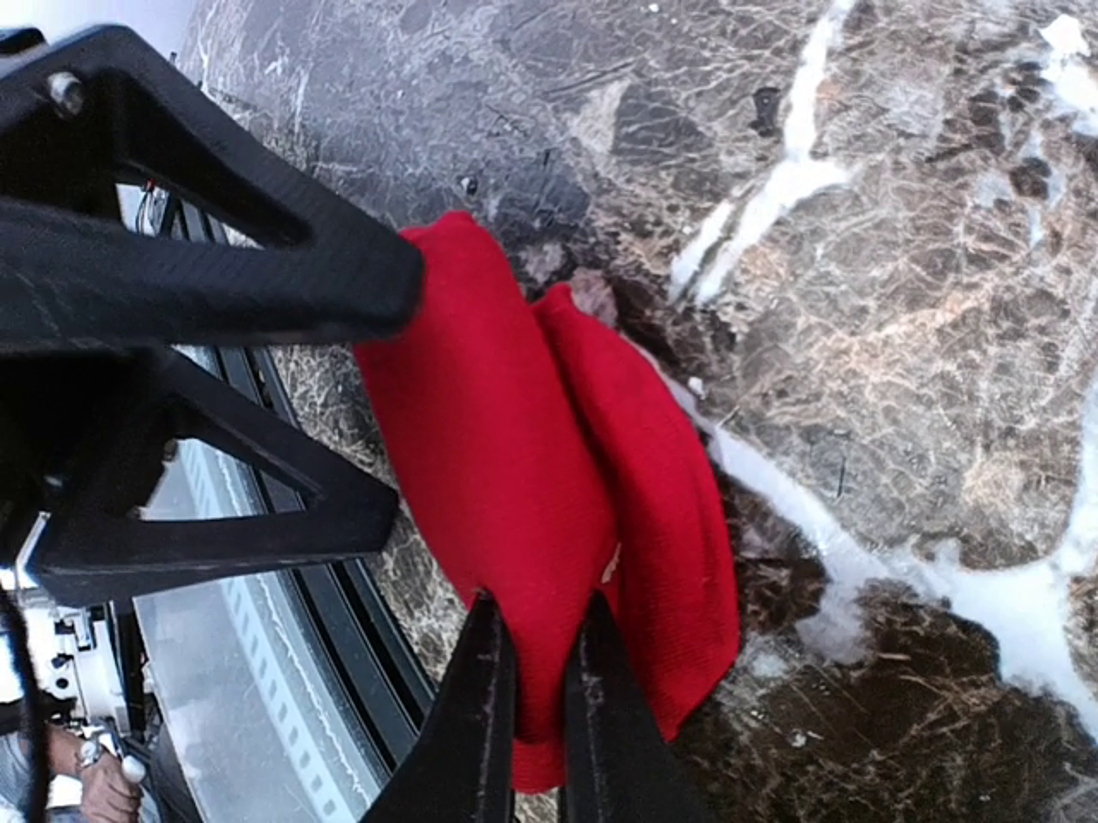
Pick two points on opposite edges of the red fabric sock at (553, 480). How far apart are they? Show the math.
Actual size ~ 4.5 cm
Edge pixels: (421, 531), (692, 427)
Size in pixels = sqrt((692 - 421)**2 + (531 - 427)**2) = 290 px
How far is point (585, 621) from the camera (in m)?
0.07
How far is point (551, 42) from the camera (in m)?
0.10
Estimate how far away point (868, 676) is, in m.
0.07
